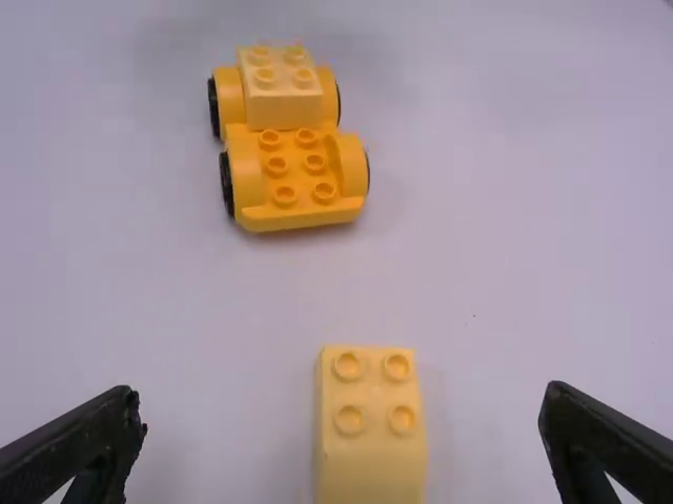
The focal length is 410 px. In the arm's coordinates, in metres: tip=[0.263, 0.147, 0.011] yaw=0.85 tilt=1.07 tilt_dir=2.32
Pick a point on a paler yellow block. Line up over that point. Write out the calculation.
Paler yellow block: pixel (370, 445)
Where the gripper would land: (320, 436)
Error right in the picture ≈ 0.015 m
Error up in the picture ≈ -0.002 m
Picture right, in the arm's axes = (cos(yaw), sin(yaw)) = (cos(0.85), sin(0.85)) = (0.660, 0.751)
Picture up, in the arm's axes = (-sin(yaw), cos(yaw)) = (-0.751, 0.660)
Move = error right × picture right + error up × picture up = 0.015 × (0.660, 0.751) + (-0.002) × (-0.751, 0.660) = (0.011, 0.010) m
Goal = tip + move = (0.263, 0.147) + (0.011, 0.010) = (0.274, 0.157) m
Distance to move = √(0.011² + 0.010²) = 0.015 m
Lined up before the move (within 0.02 m)? 0.015 < 0.02, so yes
